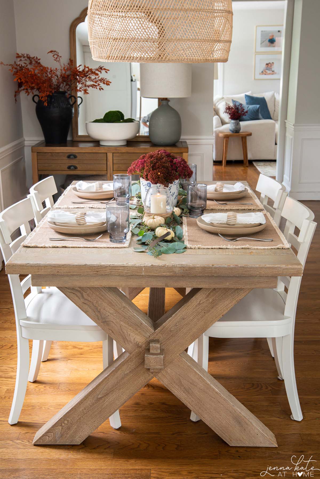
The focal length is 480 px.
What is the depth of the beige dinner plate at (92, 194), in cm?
245.5
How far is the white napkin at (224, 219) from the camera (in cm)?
195.4
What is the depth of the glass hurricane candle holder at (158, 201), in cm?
198.8
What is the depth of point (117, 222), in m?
1.760
